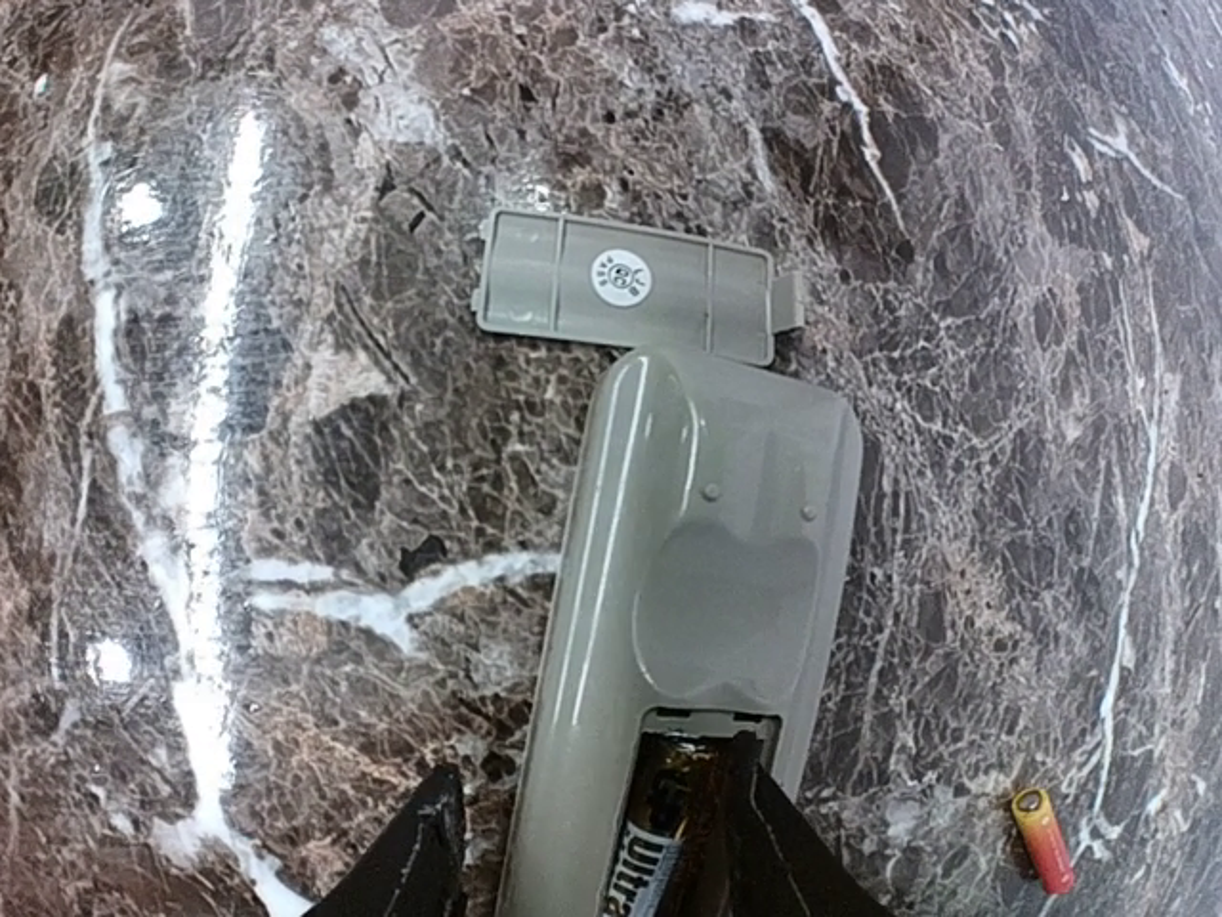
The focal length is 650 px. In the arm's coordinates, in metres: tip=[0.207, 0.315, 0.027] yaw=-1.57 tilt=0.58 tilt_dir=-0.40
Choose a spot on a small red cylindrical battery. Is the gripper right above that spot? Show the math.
Small red cylindrical battery: pixel (1033, 807)
Where the gripper would land: (595, 791)
Gap right in the image ≈ 0.118 m
Gap up in the image ≈ -0.035 m
Image right, in the arm's axes = (cos(yaw), sin(yaw)) = (cos(-1.57), sin(-1.57)) = (0.001, -1.000)
Image up, in the arm's axes = (-sin(yaw), cos(yaw)) = (1.000, 0.001)
Move = gap right × image right + gap up × image up = 0.118 × (0.001, -1.000) + (-0.035) × (1.000, 0.001) = (-0.035, -0.118) m
Target = tip + move = (0.207, 0.315) + (-0.035, -0.118) = (0.172, 0.197) m
Distance to move = √((-0.035)² + (-0.118)²) = 0.123 m
Lined up (within 0.02 m)? 0.123 ≥ 0.02, so no
